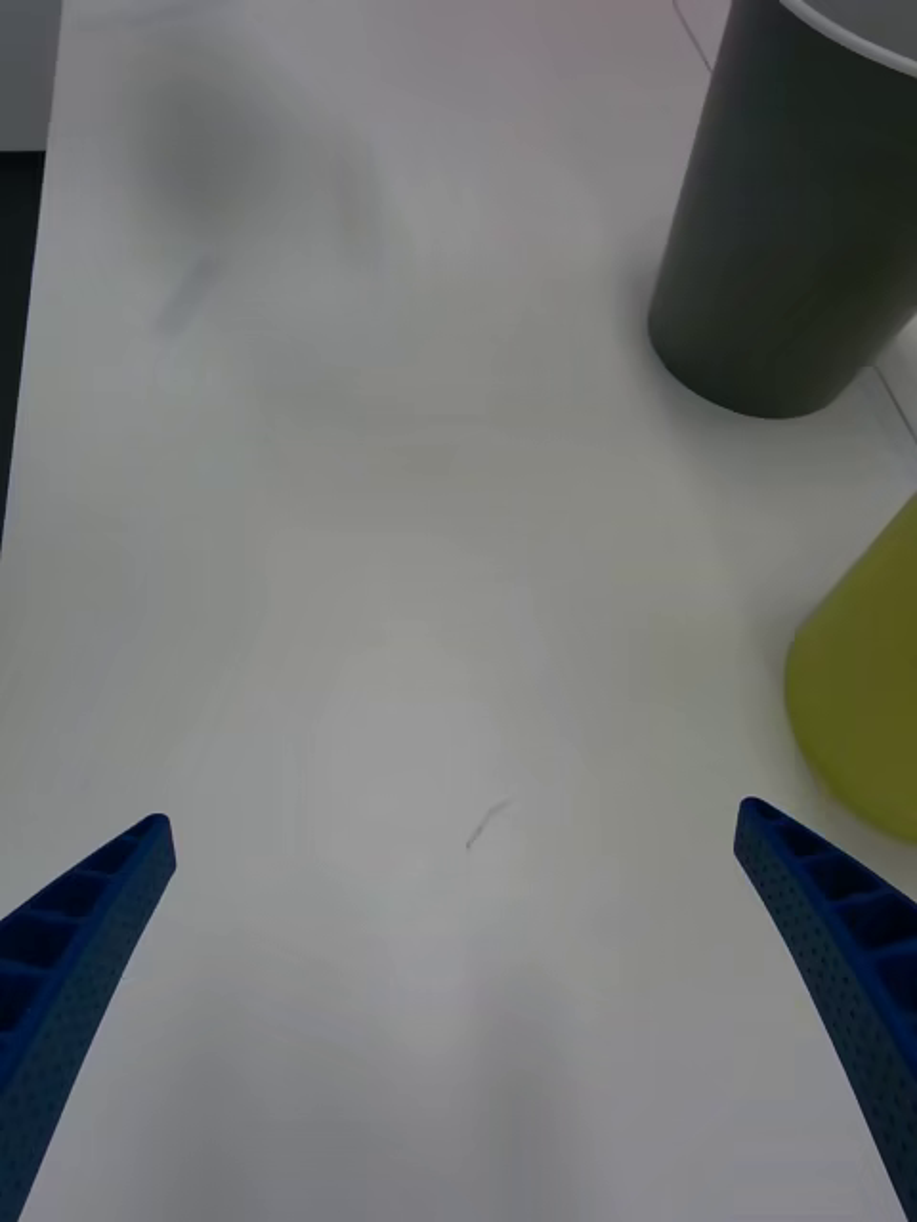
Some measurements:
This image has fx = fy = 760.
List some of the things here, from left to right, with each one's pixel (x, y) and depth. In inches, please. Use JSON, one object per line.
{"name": "dark gray cup", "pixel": [789, 262], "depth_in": 16.3}
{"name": "yellow cup", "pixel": [851, 671], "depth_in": 14.4}

